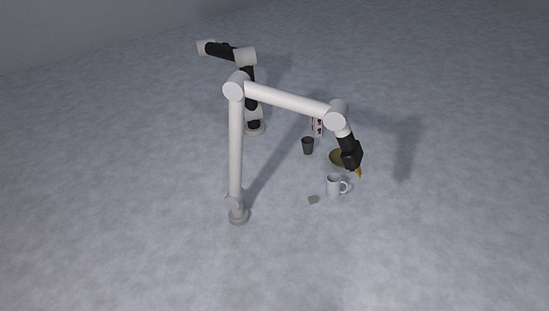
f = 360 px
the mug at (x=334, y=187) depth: 161 cm
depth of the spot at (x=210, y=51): 197 cm
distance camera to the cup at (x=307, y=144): 186 cm
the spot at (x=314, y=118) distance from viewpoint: 195 cm
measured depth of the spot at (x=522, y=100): 215 cm
